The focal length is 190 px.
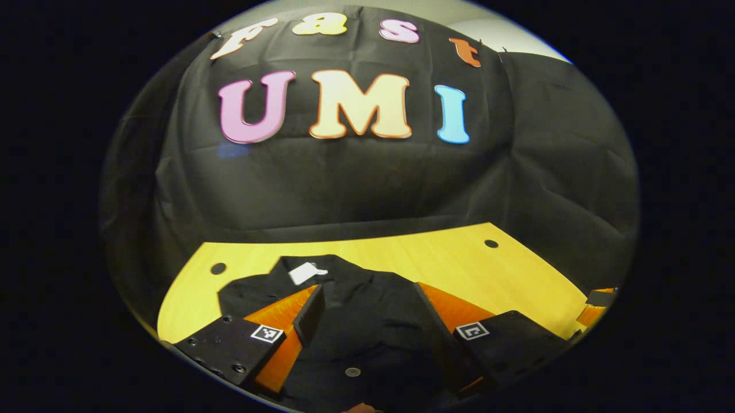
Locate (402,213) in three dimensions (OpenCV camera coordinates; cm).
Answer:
(14.2, 2.1, 73.0)

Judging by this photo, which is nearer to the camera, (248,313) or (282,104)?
(248,313)

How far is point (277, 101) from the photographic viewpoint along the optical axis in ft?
1.448

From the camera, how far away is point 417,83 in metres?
0.496

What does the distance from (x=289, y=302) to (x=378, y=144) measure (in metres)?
0.587

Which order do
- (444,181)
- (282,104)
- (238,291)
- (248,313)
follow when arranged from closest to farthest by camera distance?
(248,313) < (238,291) < (282,104) < (444,181)

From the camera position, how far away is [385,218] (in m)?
0.729

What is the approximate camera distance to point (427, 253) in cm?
43.5

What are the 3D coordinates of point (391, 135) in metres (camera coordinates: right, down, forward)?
(0.083, -0.287, 0.577)

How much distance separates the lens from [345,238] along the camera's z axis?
2.344ft

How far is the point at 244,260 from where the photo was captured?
1.247 ft

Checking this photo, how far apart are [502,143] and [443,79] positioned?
0.416 metres

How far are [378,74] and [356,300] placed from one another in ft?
2.397

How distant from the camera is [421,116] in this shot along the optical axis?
1.830 ft

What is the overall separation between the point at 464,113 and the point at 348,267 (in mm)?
749

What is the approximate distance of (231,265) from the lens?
34.9 centimetres

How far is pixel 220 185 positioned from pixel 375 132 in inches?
24.45

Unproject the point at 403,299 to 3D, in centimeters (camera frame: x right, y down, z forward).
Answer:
(6.5, 18.6, 28.7)

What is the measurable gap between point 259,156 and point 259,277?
0.444m

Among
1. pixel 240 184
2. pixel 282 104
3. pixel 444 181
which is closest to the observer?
pixel 282 104

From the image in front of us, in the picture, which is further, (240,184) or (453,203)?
(453,203)

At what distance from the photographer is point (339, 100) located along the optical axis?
0.485 meters

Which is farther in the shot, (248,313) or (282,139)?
(282,139)
